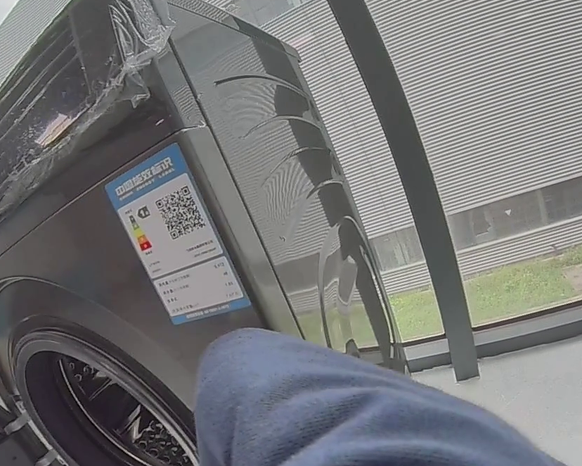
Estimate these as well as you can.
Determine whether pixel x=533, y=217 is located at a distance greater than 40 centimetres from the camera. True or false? True
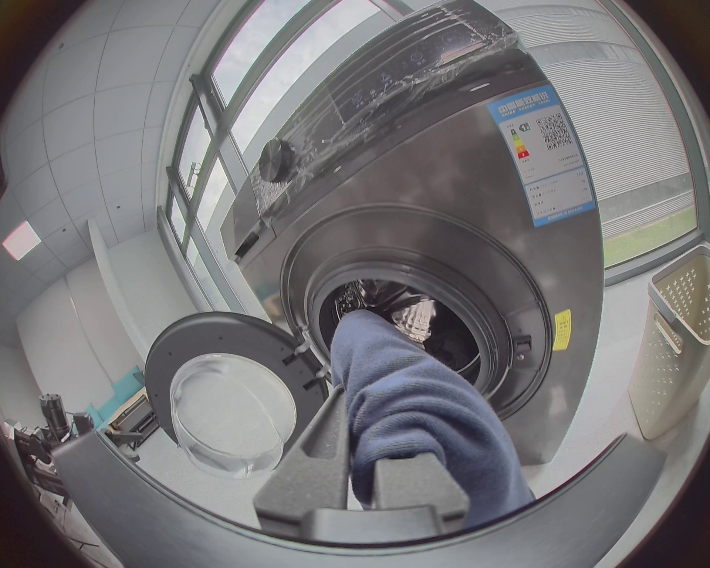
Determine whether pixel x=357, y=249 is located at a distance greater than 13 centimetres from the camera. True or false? True
